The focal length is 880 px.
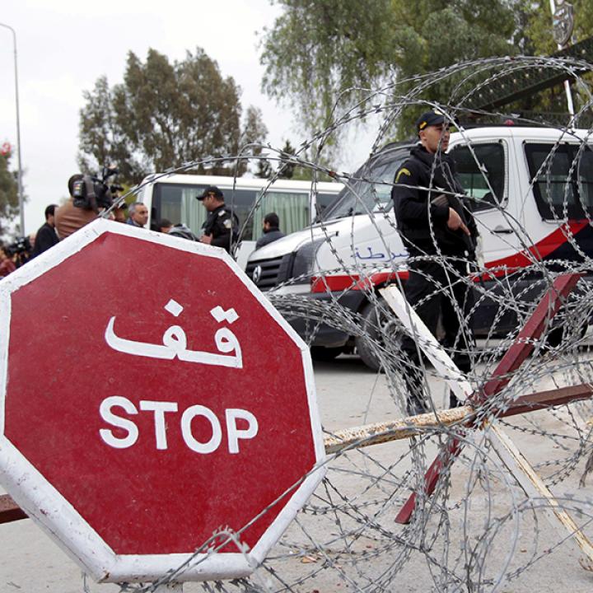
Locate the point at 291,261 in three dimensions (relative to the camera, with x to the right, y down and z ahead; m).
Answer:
(-0.05, -0.34, 8.50)

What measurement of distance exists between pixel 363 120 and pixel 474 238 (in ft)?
8.12

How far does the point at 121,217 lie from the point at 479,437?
2855mm

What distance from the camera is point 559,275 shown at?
2.88 metres

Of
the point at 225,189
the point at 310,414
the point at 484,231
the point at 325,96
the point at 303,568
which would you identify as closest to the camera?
the point at 310,414

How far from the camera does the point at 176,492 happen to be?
5.38ft

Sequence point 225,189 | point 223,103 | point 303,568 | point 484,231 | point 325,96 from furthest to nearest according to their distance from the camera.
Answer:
1. point 223,103
2. point 325,96
3. point 225,189
4. point 484,231
5. point 303,568

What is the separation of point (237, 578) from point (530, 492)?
137cm

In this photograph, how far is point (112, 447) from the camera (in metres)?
1.58

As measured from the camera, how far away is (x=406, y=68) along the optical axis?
20859 millimetres

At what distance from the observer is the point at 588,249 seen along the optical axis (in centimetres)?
891

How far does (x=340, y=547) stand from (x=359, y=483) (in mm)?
902

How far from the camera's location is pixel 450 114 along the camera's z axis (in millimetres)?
2639

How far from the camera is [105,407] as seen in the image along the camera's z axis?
5.28ft

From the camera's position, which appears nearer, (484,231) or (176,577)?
(176,577)

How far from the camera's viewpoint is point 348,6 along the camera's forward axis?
66.4ft

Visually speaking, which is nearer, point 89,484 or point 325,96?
point 89,484

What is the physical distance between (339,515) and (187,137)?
3777 cm

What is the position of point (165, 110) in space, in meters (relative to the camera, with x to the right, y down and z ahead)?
(-6.01, -8.50, 40.28)

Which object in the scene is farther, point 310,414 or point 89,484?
point 310,414

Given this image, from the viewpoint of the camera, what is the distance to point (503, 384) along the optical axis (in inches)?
114

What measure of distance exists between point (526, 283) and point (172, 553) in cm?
697

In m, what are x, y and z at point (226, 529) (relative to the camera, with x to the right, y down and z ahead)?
(-0.13, 0.44, 1.66)
